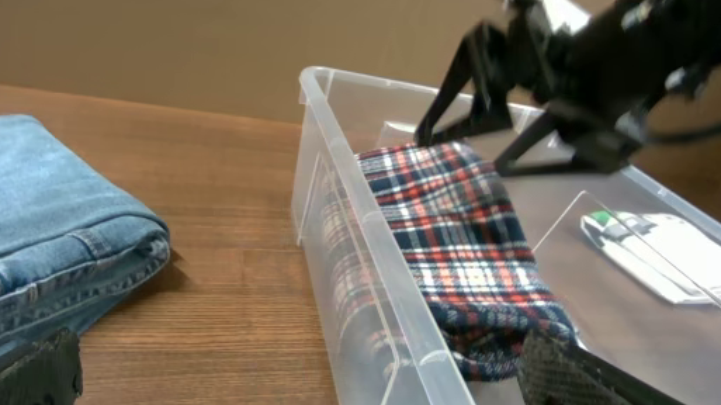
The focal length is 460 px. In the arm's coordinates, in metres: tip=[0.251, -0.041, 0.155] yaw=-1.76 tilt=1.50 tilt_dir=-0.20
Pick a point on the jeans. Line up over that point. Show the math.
Jeans: at (7, 245)
Going straight down, the gripper lands: below the picture
Error right in the picture ≈ -0.150 m
Error up in the picture ≈ 0.145 m
Picture right, in the arm's axes = (cos(yaw), sin(yaw)) = (cos(-1.76), sin(-1.76)) = (-0.188, -0.982)
Picture up, in the arm's axes = (-sin(yaw), cos(yaw)) = (0.982, -0.188)
Move = error right × picture right + error up × picture up = -0.150 × (-0.188, -0.982) + 0.145 × (0.982, -0.188) = (0.171, 0.120) m
New position = tip + move = (0.251, -0.041) + (0.171, 0.120) = (0.422, 0.079) m
Distance to move = √(0.171² + 0.120²) = 0.209 m
Lined up before the move (within 0.02 m)? 0.209 ≥ 0.02, so no
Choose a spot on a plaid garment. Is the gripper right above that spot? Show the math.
Plaid garment: at (475, 315)
Going straight down, the gripper lands: below the picture
Error right in the picture ≈ 0.133 m
Error up in the picture ≈ 0.137 m
Picture right, in the arm's axes = (cos(yaw), sin(yaw)) = (cos(-1.76), sin(-1.76)) = (-0.188, -0.982)
Picture up, in the arm's axes = (-sin(yaw), cos(yaw)) = (0.982, -0.188)
Move = error right × picture right + error up × picture up = 0.133 × (-0.188, -0.982) + 0.137 × (0.982, -0.188) = (0.110, -0.156) m
New position = tip + move = (0.251, -0.041) + (0.110, -0.156) = (0.361, -0.197) m
Distance to move = √(0.110² + (-0.156)²) = 0.191 m
Lined up (within 0.02 m)? 0.191 ≥ 0.02, so no
